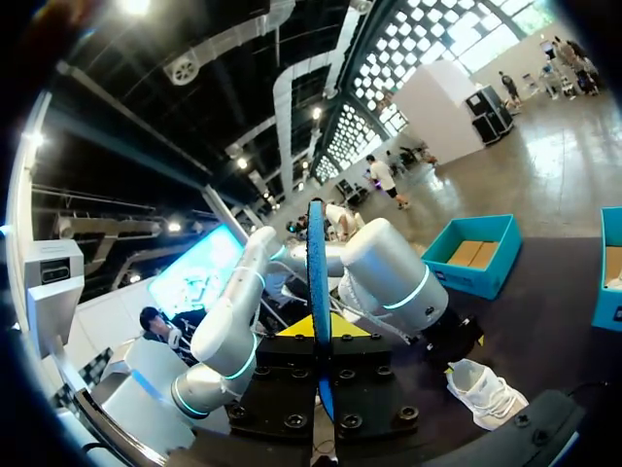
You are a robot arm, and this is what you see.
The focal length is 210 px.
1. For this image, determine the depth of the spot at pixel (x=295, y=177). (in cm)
741 cm from the camera.
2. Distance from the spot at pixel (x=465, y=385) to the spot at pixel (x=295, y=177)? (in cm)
Best guess: 772 cm.
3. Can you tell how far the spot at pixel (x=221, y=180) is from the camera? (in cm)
572 cm, roughly.
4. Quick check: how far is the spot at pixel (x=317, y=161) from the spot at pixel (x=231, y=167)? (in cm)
About 320 cm, straight-line.
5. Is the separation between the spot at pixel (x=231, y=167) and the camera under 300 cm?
No.
